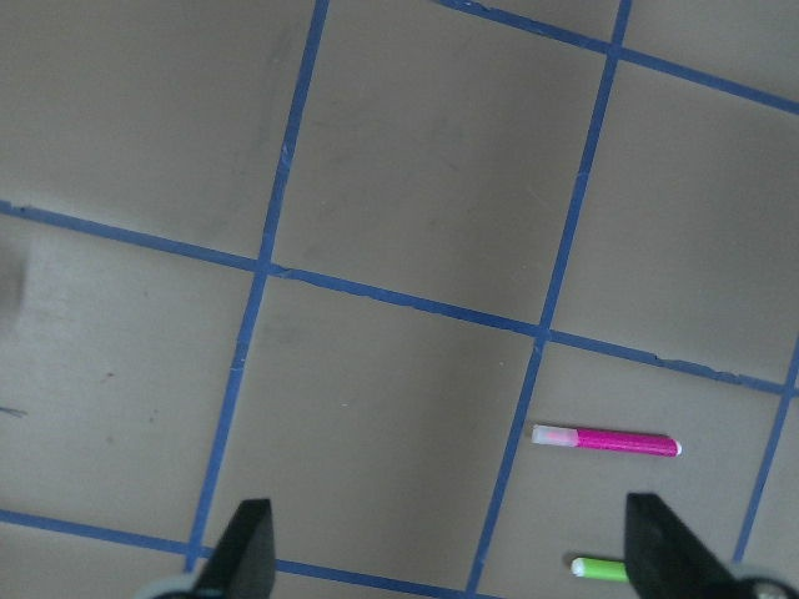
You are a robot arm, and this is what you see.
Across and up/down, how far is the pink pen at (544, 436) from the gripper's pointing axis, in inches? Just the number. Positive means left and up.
(-4.3, -3.7)

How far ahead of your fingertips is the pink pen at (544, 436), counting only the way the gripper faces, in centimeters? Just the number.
32.6

